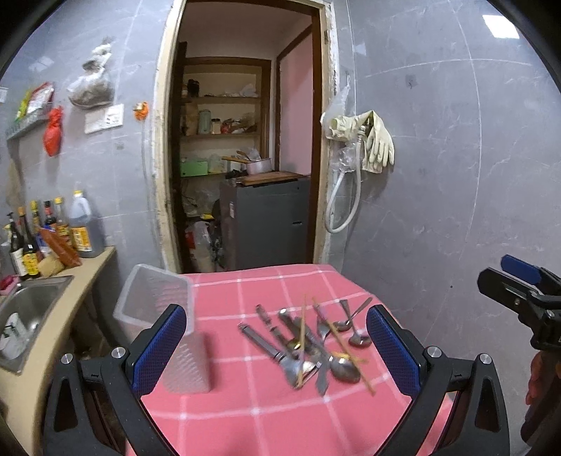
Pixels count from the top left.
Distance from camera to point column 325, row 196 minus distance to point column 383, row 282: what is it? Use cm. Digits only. 12.9
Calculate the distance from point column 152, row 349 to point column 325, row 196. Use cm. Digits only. 97.3
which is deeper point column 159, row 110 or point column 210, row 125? point column 210, row 125
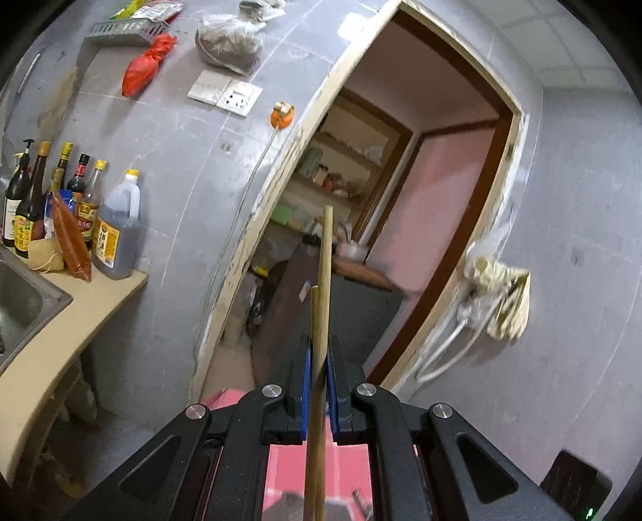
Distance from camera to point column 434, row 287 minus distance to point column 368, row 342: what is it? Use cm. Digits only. -39.5
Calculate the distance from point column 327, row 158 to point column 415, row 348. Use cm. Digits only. 159.0
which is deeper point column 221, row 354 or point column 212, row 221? point column 221, row 354
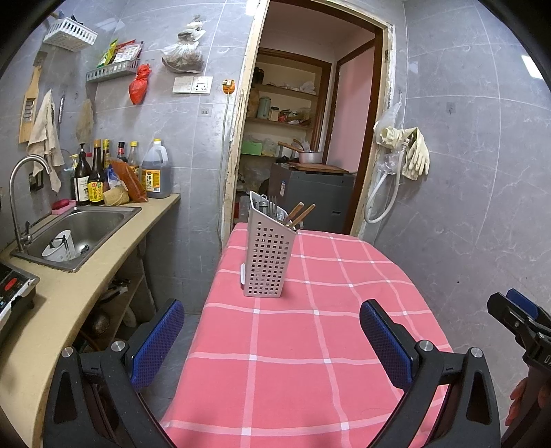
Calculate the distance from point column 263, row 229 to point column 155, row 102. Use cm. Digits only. 85.3
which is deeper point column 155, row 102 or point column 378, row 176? point column 378, row 176
